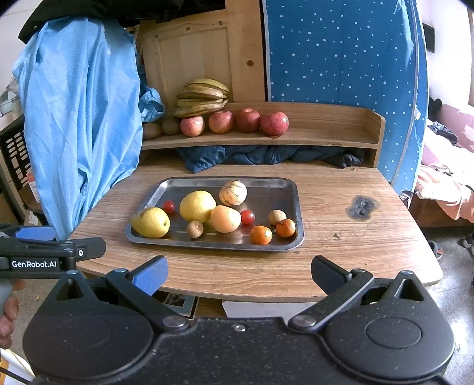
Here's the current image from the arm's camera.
Which way must the camera pan, left or right, for the yellow pear to leave the frame without ever passing the middle?
=> Right.
From the camera's view, to catch the yellow pear before it topples sideways into the orange fruit at pixel (226, 219), put the support on its right or left side?
=> Right.
In a top-bottom mirrored copy of this photo, which side shows the blue garment at pixel (83, 124), right or left?
=> Left.
